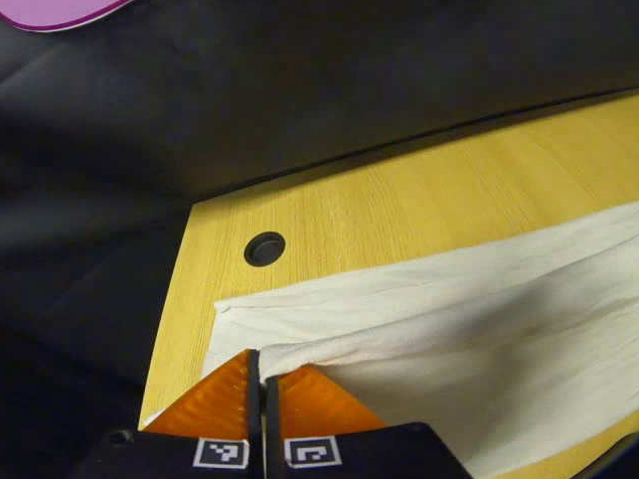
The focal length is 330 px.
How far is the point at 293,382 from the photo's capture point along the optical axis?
0.111 metres

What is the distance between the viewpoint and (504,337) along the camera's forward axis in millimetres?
157

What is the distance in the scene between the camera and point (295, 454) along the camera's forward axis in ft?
0.203

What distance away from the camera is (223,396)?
3.72 inches

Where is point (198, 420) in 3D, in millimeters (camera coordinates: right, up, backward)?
(-33, -64, -79)

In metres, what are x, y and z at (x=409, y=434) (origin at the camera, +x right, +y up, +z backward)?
(0.026, -0.058, -0.068)

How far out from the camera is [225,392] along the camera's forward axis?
98mm

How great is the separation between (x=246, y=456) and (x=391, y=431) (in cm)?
3.8

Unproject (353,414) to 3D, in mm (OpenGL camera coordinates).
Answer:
(13, -63, -89)

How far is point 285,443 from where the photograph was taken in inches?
2.63

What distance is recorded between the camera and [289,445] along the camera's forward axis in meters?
0.066

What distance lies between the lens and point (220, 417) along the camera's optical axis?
82mm

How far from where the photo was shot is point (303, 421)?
0.278ft
